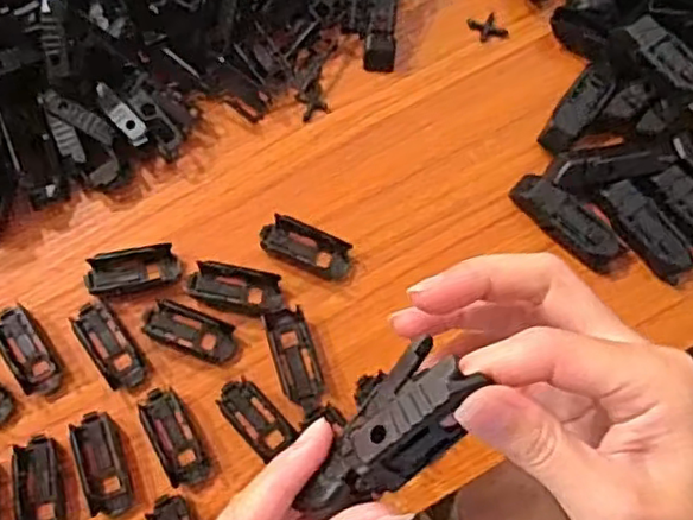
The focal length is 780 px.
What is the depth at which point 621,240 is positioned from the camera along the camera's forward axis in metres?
0.429

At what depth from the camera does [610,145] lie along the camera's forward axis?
449 mm

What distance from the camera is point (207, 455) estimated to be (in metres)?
0.389

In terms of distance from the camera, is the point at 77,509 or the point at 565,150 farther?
the point at 565,150

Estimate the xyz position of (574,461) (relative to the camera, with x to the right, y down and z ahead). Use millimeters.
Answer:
(64, 57, 224)

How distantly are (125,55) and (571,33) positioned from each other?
0.845 ft

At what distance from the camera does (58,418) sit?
392mm

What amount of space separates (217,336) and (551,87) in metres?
0.245

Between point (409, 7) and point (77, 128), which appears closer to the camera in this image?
point (77, 128)

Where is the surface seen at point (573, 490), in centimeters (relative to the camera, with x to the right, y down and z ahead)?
(6.4, 6.5, 22.4)

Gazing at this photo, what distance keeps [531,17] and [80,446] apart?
36.0 centimetres

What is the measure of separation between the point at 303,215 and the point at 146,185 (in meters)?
0.090

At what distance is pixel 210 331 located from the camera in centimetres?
40.8

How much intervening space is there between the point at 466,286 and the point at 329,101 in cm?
23.9

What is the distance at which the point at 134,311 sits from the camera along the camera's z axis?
1.341ft

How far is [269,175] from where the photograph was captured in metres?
0.440

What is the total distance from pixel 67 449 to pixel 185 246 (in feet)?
0.393

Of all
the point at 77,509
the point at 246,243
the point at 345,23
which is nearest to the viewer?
the point at 77,509

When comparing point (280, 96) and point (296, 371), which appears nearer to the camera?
point (296, 371)

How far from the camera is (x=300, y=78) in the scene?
0.454 metres

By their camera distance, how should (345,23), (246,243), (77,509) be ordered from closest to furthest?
(77,509) → (246,243) → (345,23)

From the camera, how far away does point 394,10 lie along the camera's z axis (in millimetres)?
455

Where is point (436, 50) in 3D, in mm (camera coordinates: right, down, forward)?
(53, -126, 468)
